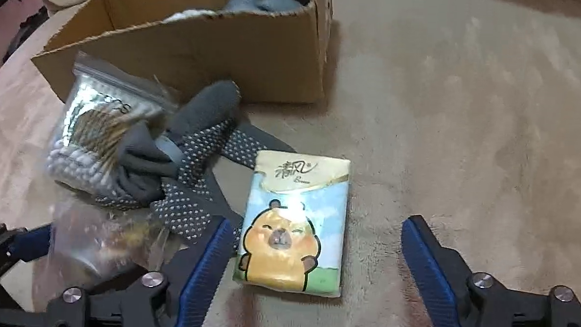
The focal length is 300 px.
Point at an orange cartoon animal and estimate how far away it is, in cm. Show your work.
Position in the image: (281, 244)
Opposite edges: (243, 238), (320, 252)
Size in the image = √((320 - 243)² + (252 - 238)²) = 78 px
Actual size ≈ 3.3 cm
Distance from the camera = focal length · actual size / size in the image = 300 · 3.3 / 78 = 12.7 cm
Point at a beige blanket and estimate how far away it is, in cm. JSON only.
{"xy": [545, 129], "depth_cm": 16.8}
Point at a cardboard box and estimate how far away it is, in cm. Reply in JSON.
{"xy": [273, 56], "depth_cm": 16.2}
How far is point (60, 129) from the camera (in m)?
0.141
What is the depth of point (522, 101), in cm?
18.5
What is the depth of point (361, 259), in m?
0.136
